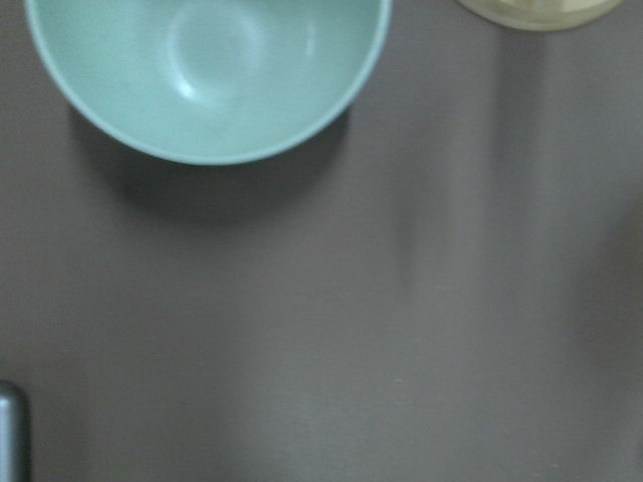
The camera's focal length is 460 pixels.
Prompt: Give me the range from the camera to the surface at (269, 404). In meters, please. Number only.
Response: 0.235

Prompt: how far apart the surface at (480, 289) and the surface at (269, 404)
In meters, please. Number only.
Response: 0.124

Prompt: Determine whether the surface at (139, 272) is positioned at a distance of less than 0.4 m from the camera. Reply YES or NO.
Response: YES.

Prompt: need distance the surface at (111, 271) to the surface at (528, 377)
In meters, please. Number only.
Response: 0.222

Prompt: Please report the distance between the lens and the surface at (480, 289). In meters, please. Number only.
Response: 0.245

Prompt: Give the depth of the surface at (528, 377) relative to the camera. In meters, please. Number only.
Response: 0.248

